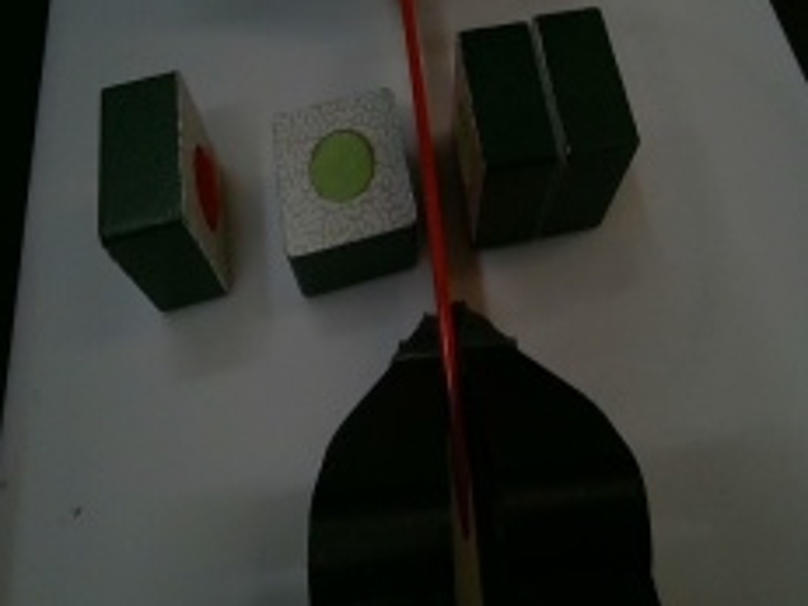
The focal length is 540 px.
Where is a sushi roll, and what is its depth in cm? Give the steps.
Position in the image: (341, 180)
Edge pixels: (282, 204), (405, 180)
Size in the image = √((405 − 282)² + (204 − 180)²) = 125 px
Real size ≈ 3.2 cm
Depth = focal length × real size ÷ size in the image = 540 × 3.2 ÷ 125 = 13.8 cm
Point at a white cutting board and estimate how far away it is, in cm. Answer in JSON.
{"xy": [704, 467], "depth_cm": 14.0}
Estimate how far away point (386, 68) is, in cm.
18.1
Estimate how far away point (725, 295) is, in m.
0.15
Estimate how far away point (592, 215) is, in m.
0.15
